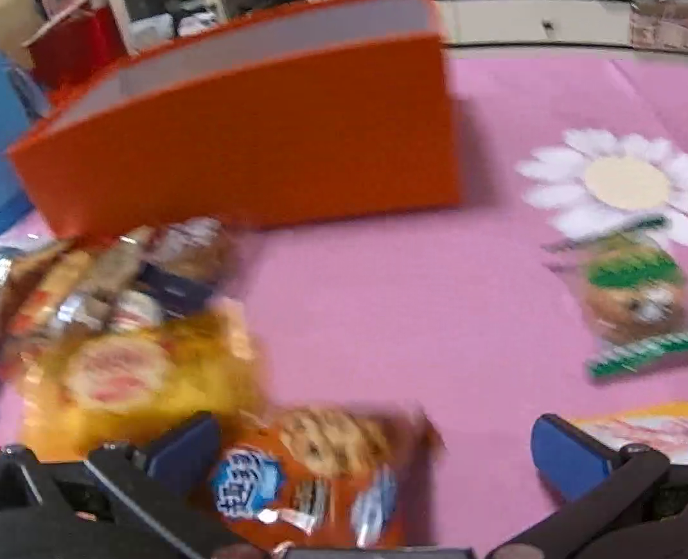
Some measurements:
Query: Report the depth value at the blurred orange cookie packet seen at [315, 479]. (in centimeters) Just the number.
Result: 11.9
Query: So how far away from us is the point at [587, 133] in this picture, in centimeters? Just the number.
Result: 30.1
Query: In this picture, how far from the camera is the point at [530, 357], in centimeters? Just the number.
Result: 18.3
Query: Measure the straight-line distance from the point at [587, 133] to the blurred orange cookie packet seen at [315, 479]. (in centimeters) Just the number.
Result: 30.3
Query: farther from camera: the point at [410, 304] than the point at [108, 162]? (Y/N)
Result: N
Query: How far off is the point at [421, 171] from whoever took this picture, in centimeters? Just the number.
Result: 25.0
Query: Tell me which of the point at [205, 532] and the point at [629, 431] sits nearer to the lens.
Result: point at [205, 532]
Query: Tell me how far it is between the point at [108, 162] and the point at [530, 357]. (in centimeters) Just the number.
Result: 25.2
